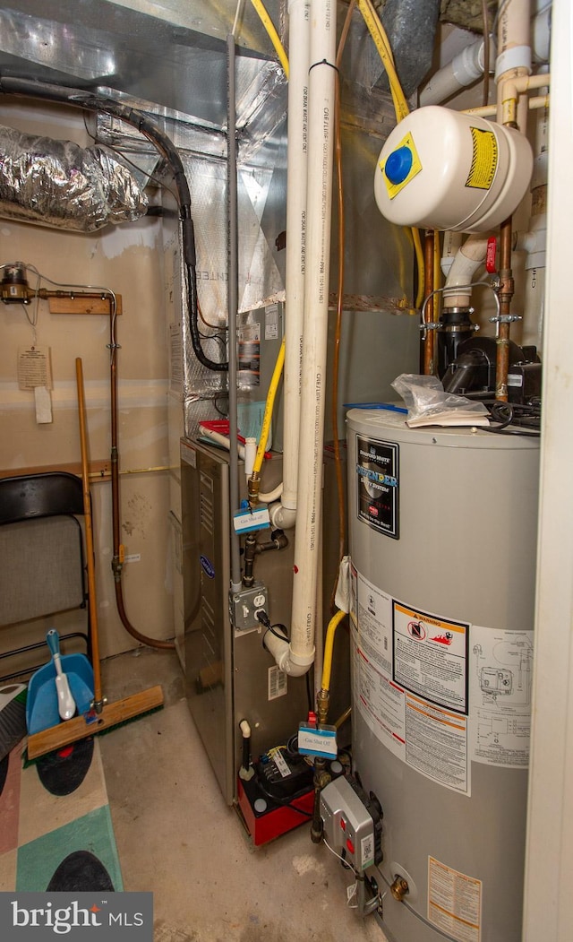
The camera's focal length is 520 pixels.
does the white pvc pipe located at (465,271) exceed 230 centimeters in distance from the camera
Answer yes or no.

No.

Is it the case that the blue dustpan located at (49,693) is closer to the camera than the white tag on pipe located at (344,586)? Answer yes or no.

No.

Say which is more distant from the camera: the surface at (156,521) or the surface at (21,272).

surface at (156,521)

